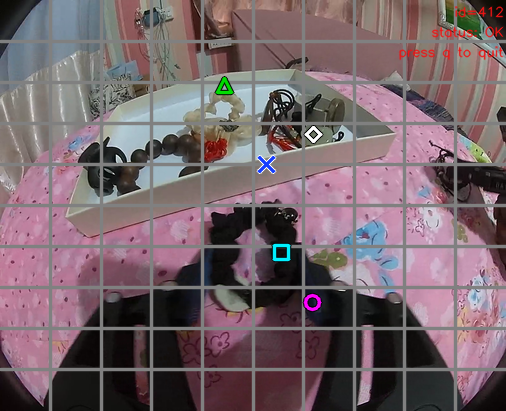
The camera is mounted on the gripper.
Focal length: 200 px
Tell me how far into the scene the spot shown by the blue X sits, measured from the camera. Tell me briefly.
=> Its depth is about 0.138 m.
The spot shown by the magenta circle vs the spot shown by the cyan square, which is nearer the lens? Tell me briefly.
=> The spot shown by the magenta circle.
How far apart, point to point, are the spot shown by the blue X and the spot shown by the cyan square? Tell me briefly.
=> About 0.064 m, straight-line.
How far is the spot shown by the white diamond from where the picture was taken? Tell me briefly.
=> Estimated at 0.191 m.
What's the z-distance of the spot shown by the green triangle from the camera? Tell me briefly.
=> I'd estimate 0.288 m.
